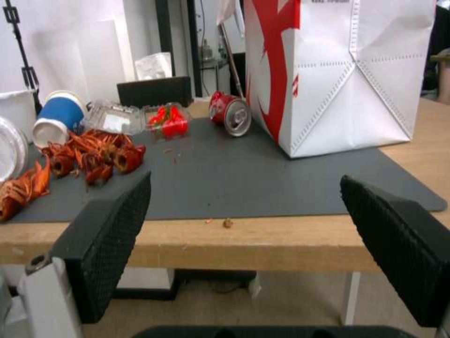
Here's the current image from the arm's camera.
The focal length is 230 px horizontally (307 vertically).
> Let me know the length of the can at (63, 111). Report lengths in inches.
5.1 inches.
